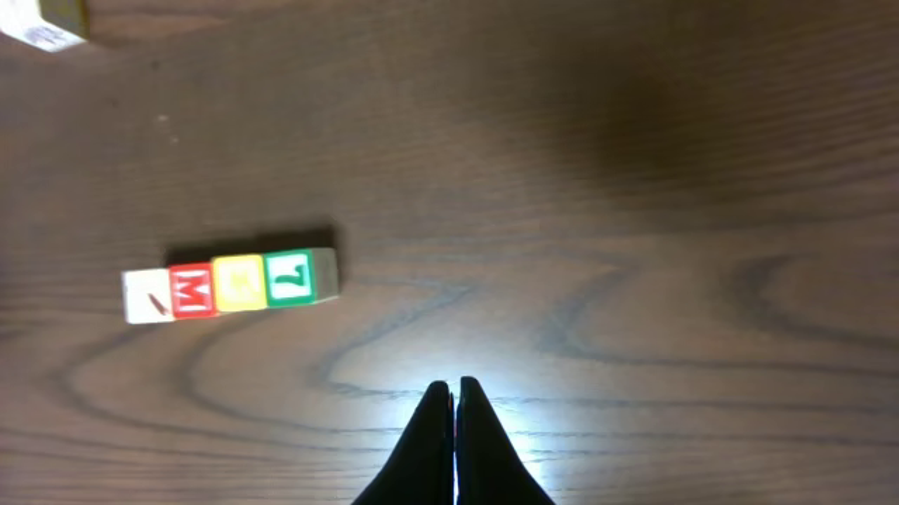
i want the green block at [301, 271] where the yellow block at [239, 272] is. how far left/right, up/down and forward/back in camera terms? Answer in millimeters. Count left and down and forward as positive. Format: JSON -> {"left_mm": 37, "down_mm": 1, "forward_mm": 7}
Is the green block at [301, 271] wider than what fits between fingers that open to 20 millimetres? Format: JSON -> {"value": true}
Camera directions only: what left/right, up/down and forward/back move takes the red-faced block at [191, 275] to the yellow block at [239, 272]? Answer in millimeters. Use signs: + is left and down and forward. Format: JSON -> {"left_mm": -30, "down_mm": -2, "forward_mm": -6}
